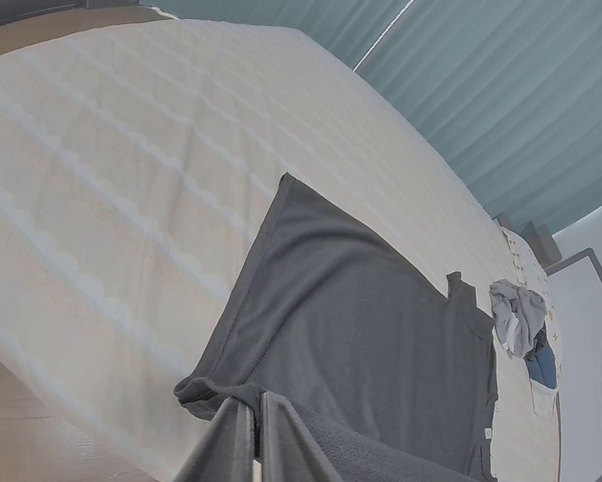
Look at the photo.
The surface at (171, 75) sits 362 mm from the camera.
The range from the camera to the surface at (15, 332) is 115 mm.
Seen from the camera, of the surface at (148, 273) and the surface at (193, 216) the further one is the surface at (193, 216).
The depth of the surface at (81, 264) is 166 mm.
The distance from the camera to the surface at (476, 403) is 401 mm.
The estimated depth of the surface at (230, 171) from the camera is 317 mm.
